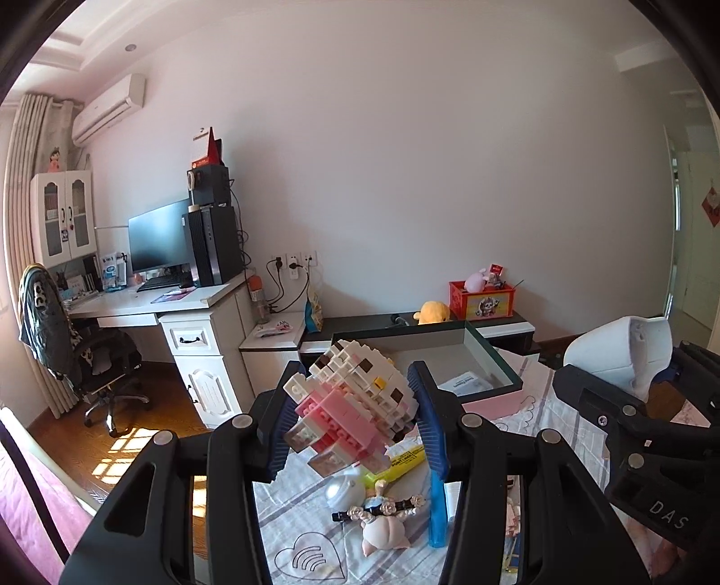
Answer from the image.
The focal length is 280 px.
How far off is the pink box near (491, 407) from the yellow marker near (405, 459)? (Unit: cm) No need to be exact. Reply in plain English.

Straight-line distance, the yellow marker near (405, 459) to the pink box near (491, 407): 14 cm.

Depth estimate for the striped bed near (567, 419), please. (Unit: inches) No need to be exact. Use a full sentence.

The striped bed near (567, 419) lies at roughly 11 in from the camera.

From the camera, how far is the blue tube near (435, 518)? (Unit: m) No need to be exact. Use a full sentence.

The range from the camera to the blue tube near (435, 518) is 0.20 m.

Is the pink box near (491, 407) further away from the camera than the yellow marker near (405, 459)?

yes

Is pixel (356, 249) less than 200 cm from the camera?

yes

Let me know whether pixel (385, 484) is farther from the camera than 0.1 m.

yes

